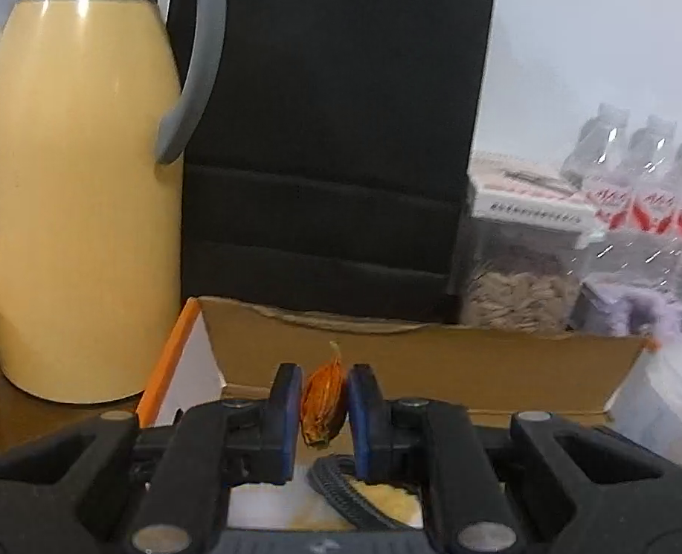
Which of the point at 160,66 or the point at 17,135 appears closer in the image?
the point at 17,135

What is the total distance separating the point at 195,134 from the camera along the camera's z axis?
1.387 feet

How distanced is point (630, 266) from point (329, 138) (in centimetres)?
34.2

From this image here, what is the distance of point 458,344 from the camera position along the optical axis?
14.06 inches

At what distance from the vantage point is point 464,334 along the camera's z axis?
1.160 feet

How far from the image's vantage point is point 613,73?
1.613 feet

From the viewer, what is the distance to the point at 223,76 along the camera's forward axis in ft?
1.334

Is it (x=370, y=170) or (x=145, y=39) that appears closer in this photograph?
(x=145, y=39)

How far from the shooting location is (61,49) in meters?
0.254

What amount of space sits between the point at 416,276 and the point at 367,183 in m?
0.087

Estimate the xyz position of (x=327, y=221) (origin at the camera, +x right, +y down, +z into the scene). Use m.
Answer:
(-0.011, -0.045, 0.443)

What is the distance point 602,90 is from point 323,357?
39.4 centimetres

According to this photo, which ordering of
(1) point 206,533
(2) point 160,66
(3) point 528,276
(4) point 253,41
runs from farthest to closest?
(3) point 528,276, (4) point 253,41, (2) point 160,66, (1) point 206,533

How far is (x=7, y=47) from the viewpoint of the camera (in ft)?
0.837

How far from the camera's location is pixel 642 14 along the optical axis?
0.464m

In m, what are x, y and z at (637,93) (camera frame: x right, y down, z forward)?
(0.311, -0.186, 0.498)

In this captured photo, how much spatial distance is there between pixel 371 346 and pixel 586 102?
351mm

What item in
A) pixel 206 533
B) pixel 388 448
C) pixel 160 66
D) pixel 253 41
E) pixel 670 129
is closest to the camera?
pixel 206 533

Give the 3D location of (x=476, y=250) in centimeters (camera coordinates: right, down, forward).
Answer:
(10.9, -2.0, 44.0)

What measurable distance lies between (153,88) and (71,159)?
6.1 centimetres

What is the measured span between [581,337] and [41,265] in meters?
0.350

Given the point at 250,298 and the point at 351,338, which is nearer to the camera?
the point at 351,338

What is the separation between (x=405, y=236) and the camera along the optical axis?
1.457 ft
